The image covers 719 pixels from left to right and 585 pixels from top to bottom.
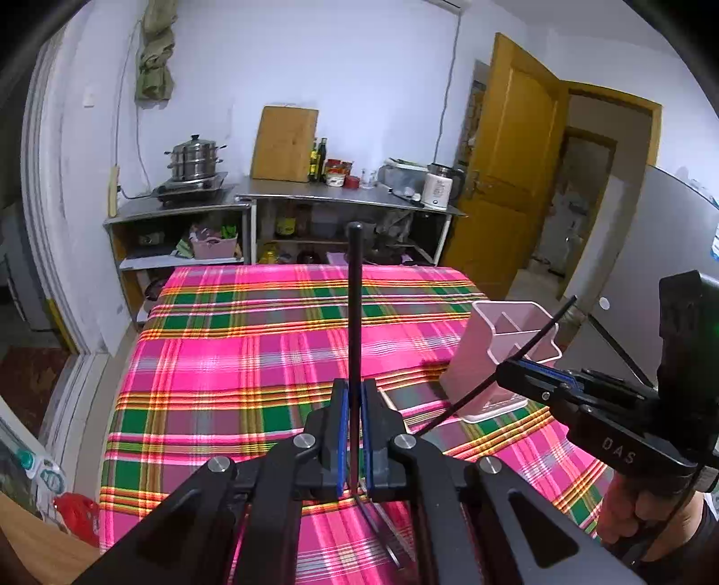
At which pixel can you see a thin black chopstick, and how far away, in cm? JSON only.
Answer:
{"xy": [355, 293], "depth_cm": 9.6}

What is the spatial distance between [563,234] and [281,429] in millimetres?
4300

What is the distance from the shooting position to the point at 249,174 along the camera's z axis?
4.480 ft

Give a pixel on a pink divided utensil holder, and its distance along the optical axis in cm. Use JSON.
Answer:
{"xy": [472, 356], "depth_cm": 33.9}

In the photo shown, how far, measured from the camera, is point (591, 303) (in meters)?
2.149

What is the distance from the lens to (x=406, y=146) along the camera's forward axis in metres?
1.504

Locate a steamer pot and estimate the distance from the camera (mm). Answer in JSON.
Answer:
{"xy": [196, 158], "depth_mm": 961}

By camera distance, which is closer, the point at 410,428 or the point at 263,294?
the point at 410,428

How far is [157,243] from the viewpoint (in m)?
1.084

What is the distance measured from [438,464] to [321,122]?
168.7 centimetres

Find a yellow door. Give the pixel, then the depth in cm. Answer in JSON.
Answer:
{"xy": [508, 180], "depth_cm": 142.4}

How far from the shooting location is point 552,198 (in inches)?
105.20

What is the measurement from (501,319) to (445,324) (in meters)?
0.166

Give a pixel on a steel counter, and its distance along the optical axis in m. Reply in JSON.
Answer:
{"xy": [315, 194], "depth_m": 1.184}

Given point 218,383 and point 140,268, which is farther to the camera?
point 140,268

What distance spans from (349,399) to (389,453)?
0.120ft

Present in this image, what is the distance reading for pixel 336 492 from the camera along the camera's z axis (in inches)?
2.65

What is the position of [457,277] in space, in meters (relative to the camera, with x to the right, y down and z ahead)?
(0.284, -0.104, 0.737)

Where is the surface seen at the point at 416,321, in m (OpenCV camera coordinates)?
(0.115, 0.013, 0.523)

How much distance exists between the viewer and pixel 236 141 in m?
1.220

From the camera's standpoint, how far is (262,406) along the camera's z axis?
32.4 cm

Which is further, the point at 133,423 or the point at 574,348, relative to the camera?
the point at 574,348

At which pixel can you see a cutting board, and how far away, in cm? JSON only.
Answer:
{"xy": [283, 144], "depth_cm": 127.4}
